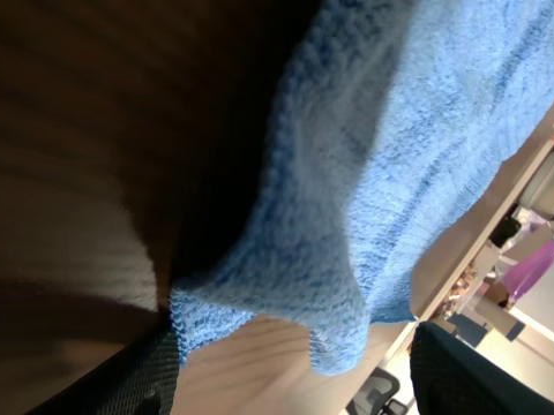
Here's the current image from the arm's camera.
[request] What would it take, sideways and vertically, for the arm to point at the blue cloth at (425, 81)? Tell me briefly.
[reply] Shift it 1.8in right and 2.2in up.
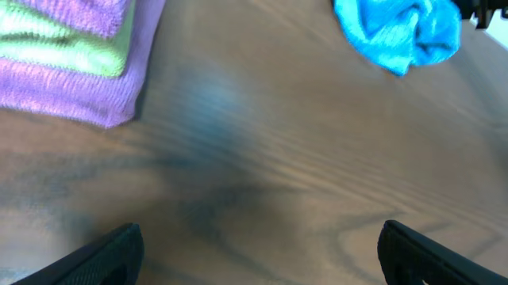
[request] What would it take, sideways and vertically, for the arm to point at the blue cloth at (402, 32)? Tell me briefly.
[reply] Shift it 7.3in right and 2.2in up.
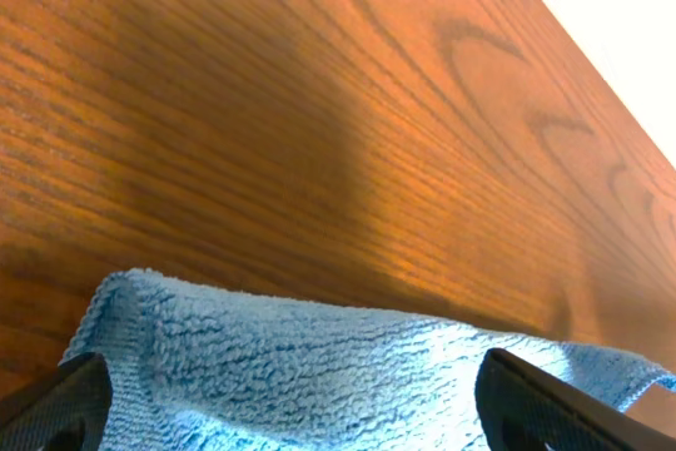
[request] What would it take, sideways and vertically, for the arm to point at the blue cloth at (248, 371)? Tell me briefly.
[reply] Shift it 0.3in left and 0.3in down.
